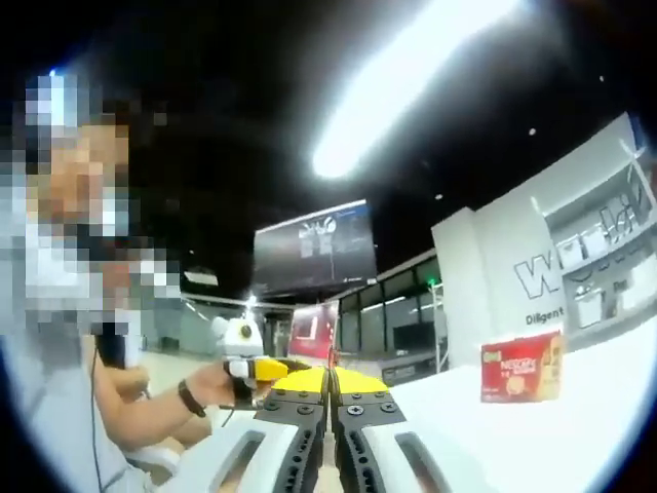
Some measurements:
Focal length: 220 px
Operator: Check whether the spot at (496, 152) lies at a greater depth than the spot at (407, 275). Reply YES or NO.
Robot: NO
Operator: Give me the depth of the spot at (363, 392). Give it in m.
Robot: 0.08
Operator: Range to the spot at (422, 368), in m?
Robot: 2.22
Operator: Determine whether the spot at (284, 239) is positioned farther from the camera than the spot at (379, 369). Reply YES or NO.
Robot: NO
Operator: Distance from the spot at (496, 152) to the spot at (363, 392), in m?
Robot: 2.67
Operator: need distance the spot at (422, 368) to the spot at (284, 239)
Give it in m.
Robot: 2.25
